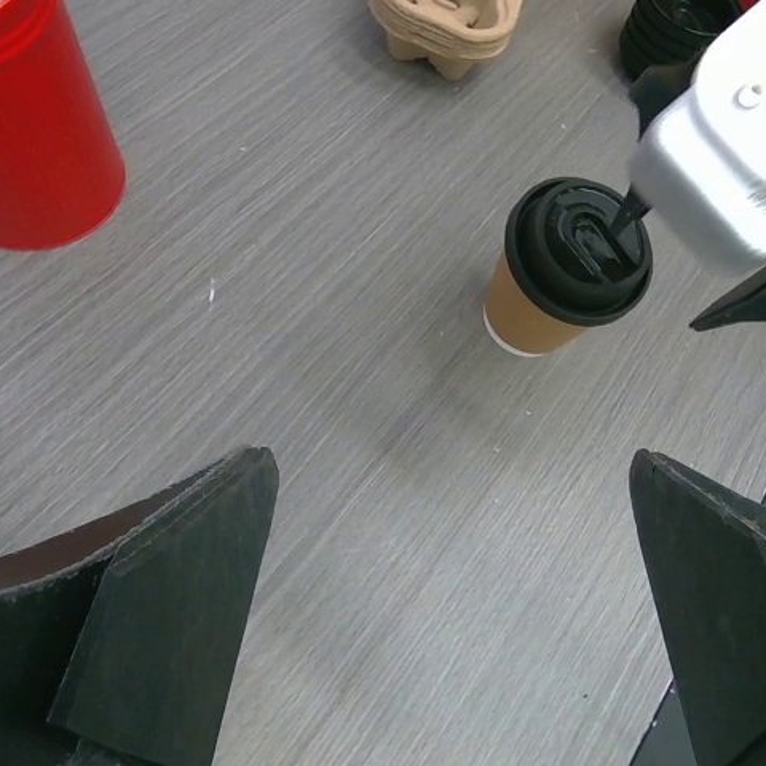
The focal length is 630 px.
By how much, and which way, is the cup at [568, 275] off to the side of the gripper in centimetres? Return JSON. Use signs: + is left.

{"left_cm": -6.0}

How far away does the cup at [568, 275] sit from the point where this was shot in centimetres? Return JSON.

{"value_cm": 33.8}

